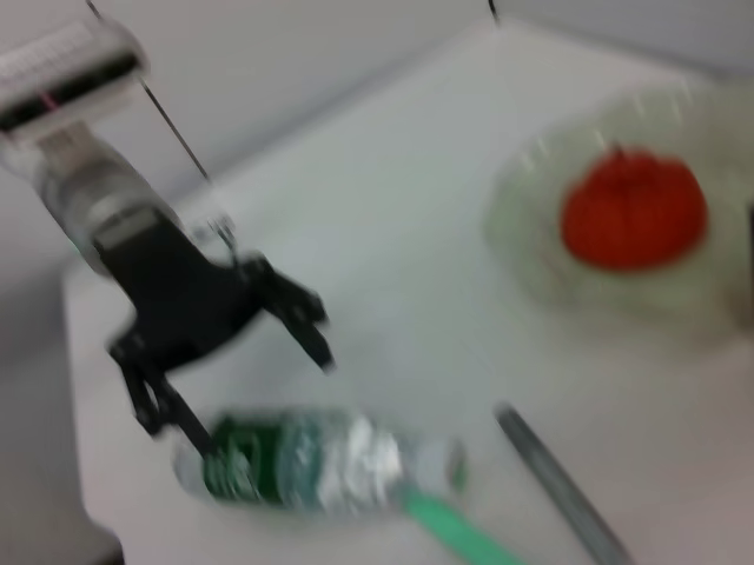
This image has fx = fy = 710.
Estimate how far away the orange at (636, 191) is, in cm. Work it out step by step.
Real span ≈ 7.6 cm
Edge pixels: (628, 271), (641, 149)
Span in the image = sqrt((641 - 628)^2 + (271 - 149)^2) = 123 px
Depth = focal length * real span / span in the image = 710 * 7.6 / 123 = 43.9 cm
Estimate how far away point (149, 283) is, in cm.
38.8
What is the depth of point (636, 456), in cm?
37.2
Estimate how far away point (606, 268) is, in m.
0.464
